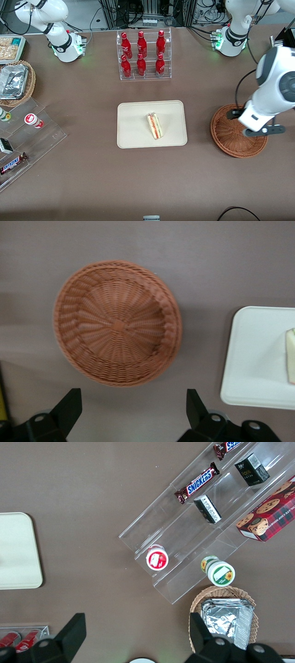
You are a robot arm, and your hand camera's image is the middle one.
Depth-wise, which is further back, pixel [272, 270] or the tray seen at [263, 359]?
the tray seen at [263, 359]
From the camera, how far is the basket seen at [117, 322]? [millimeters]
437 millimeters
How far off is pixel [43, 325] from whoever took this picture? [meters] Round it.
0.47 meters
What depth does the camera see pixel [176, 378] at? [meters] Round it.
0.48 meters
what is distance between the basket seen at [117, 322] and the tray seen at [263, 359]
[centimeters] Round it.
37 centimeters
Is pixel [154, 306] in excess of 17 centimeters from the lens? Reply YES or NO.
YES
